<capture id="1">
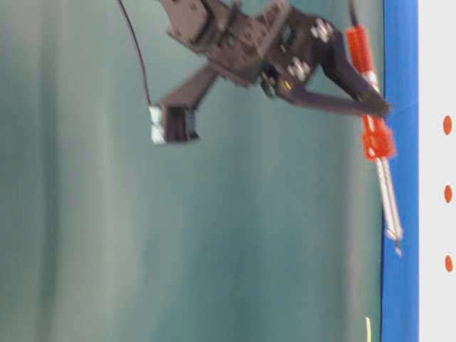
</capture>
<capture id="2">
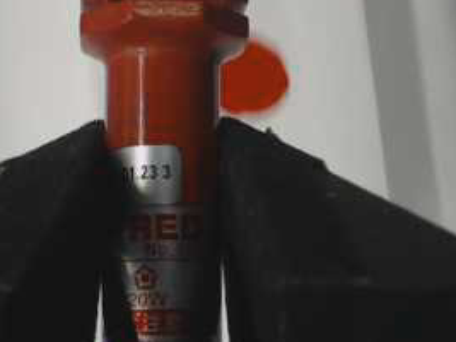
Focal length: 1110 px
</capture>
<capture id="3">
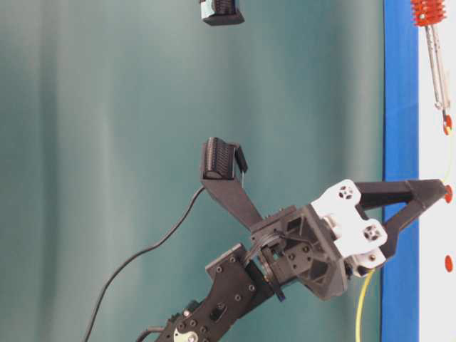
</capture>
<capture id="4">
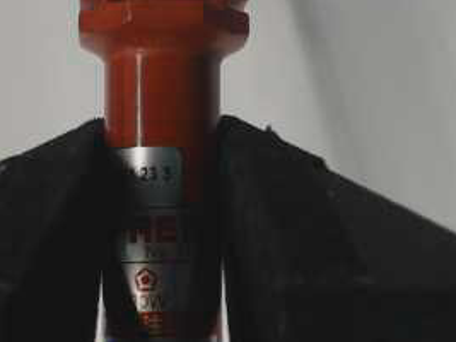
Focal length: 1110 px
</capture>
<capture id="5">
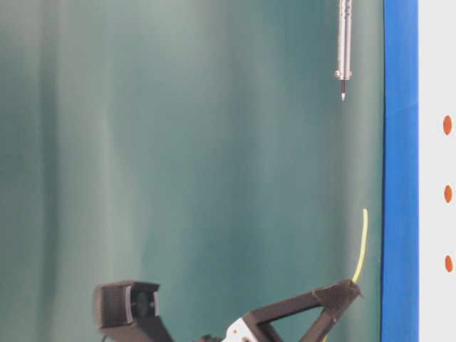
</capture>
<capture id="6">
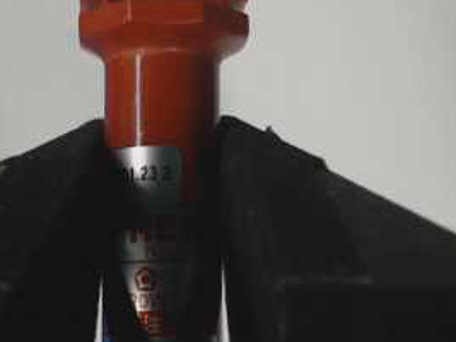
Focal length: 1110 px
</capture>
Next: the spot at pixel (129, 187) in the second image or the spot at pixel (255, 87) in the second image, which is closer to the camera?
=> spot at pixel (129, 187) in the second image
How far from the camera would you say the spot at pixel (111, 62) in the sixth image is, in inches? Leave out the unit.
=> 6
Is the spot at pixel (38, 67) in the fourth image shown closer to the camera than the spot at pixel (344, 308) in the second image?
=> nope
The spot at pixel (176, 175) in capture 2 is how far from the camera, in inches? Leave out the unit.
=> 6
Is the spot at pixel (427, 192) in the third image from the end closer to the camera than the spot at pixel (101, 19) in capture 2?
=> nope
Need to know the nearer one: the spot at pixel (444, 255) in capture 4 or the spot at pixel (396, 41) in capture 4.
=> spot at pixel (444, 255) in capture 4
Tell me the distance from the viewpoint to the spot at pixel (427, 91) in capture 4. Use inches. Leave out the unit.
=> 8
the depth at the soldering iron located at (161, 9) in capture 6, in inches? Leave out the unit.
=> 6
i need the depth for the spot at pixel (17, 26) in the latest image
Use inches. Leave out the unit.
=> 11
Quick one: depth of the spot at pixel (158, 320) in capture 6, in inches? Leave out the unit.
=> 6
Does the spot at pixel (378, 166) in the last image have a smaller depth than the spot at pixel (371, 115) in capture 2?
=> nope
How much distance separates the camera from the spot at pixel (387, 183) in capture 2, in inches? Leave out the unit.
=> 10
